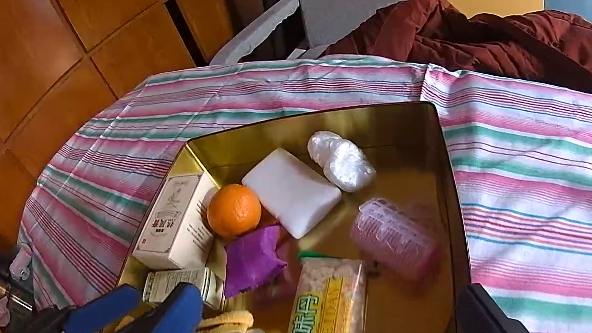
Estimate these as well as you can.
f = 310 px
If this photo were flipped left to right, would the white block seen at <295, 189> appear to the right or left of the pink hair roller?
Right
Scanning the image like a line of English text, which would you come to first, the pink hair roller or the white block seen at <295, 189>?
The white block
